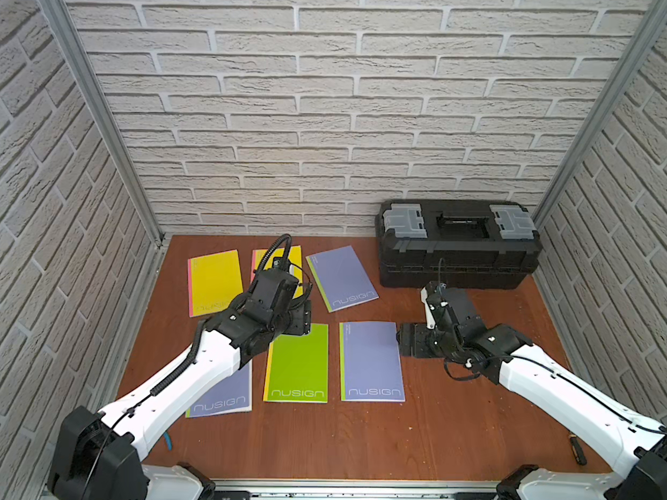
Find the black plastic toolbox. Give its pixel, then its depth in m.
(477, 244), 0.981 m
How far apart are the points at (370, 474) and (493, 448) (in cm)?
27.5
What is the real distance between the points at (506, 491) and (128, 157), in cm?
114.7
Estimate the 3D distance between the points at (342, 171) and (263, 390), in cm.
62.3
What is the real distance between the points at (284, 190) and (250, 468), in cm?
73.5
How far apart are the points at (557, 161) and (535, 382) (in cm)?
79.3
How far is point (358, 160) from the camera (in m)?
1.06
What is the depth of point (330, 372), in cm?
93.9
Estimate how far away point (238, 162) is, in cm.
106.9
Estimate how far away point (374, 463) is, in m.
0.82
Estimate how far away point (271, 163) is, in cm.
107.6
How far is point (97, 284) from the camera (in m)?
0.95
